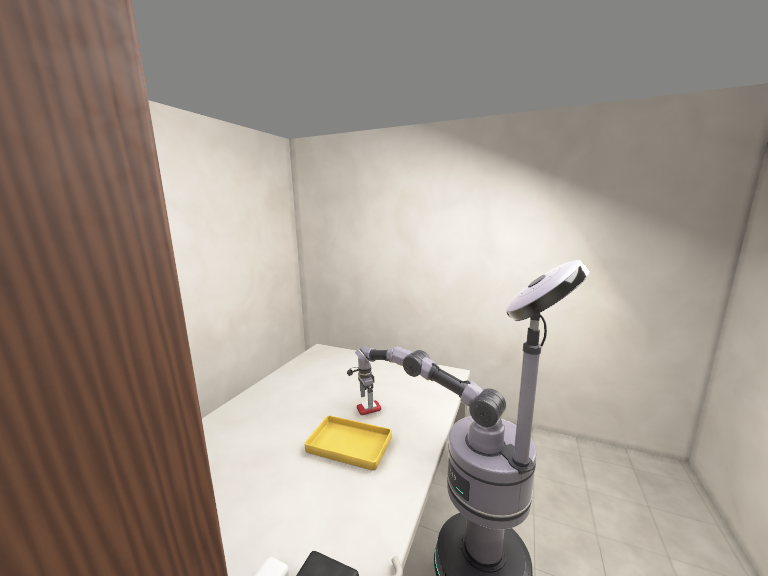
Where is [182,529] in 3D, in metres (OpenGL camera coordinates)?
(-0.285, -0.342, -0.464)

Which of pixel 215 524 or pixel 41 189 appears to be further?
pixel 215 524

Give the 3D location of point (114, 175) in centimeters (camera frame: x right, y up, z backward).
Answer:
(-29.1, 12.1, -35.3)

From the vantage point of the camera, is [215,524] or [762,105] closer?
[215,524]

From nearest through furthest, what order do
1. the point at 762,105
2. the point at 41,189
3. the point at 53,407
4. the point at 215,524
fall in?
the point at 41,189 → the point at 53,407 → the point at 215,524 → the point at 762,105

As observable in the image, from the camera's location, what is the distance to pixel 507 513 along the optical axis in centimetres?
122.7

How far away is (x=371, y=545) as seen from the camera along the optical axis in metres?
1.037

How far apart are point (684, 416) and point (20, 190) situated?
325.3cm

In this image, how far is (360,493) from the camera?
122.7 centimetres

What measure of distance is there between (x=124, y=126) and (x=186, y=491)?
477mm

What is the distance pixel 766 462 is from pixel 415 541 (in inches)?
71.25

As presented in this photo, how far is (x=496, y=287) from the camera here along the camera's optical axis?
2.565 m

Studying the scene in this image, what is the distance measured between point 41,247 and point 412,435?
150.0 cm

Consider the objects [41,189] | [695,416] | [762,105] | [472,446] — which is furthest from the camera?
[695,416]

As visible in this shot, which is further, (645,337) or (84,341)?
(645,337)

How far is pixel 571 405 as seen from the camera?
2542 millimetres

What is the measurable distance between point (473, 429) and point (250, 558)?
0.855m

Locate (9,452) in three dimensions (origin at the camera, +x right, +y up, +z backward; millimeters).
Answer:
(-338, -149, -296)

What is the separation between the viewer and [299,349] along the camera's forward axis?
3396 mm

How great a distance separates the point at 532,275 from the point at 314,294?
6.542 feet

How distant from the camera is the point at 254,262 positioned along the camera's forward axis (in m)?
2.732

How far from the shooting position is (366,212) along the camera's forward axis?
285.7cm

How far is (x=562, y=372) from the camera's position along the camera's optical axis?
251.3 centimetres
